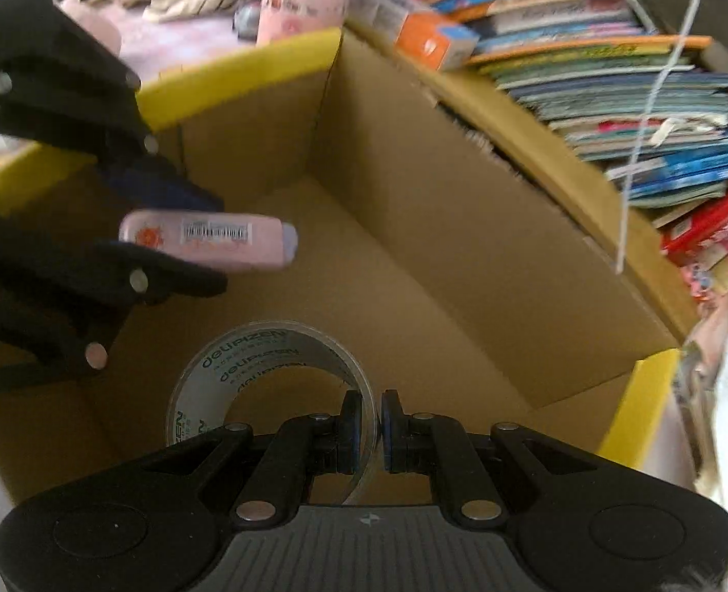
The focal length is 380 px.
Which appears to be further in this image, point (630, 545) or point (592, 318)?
point (592, 318)

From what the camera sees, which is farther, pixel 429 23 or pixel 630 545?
pixel 429 23

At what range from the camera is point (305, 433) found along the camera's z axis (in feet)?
0.285

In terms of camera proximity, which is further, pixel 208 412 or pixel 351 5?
pixel 351 5

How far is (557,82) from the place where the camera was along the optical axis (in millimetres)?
293

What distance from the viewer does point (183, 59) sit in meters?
0.314

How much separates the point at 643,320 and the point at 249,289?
0.212 metres

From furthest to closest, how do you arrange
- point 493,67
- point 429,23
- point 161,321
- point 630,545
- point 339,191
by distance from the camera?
point 493,67 > point 429,23 > point 339,191 > point 161,321 > point 630,545

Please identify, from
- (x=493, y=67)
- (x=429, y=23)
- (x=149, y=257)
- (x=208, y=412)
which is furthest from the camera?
(x=493, y=67)

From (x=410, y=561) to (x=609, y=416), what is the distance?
0.144 metres

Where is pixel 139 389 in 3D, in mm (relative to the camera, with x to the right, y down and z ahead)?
(-123, 50, 180)

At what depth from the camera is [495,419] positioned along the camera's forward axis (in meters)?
0.223

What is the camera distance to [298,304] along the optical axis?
0.739ft

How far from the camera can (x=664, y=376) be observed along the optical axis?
0.124 meters

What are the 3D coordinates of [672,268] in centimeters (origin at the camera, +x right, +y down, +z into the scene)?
(31.2, -3.1, 29.6)

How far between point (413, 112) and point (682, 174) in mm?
282

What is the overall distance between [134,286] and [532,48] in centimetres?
36.9

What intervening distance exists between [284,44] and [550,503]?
0.203 meters

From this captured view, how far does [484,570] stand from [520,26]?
413 millimetres

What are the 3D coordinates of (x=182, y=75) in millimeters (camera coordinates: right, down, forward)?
(-78, -95, 132)

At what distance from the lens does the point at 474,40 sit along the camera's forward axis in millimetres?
315

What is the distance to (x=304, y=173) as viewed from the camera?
26.7 centimetres

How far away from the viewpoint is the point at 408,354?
22.9 cm
